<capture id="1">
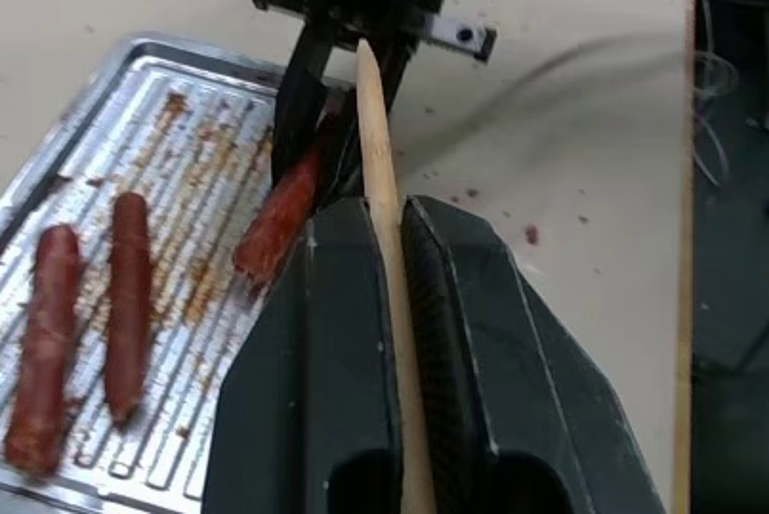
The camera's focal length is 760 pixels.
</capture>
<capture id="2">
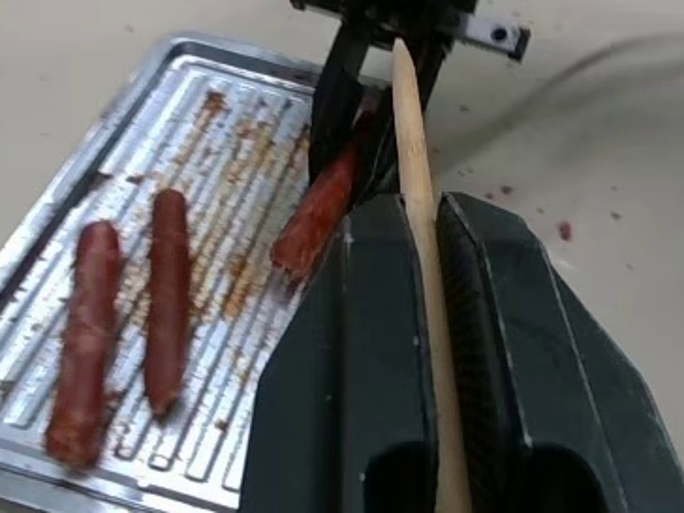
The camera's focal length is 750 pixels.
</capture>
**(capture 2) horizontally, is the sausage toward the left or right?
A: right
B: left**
B

